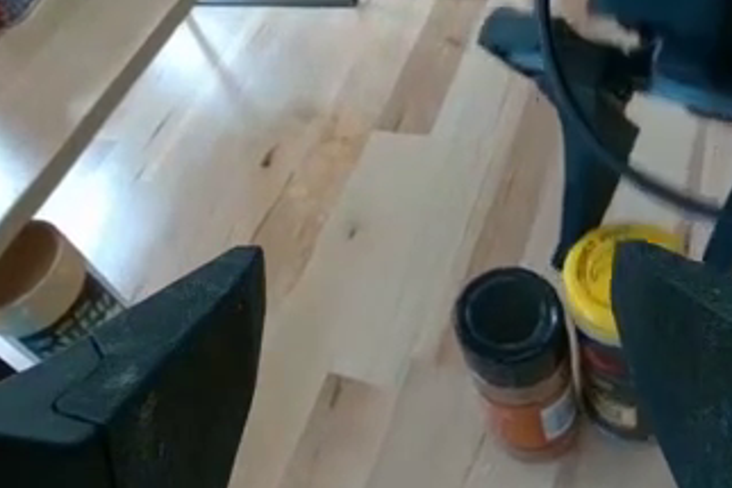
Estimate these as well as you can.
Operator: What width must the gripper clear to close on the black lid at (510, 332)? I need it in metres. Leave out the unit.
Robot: 0.041
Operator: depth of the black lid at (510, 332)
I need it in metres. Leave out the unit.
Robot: 0.290
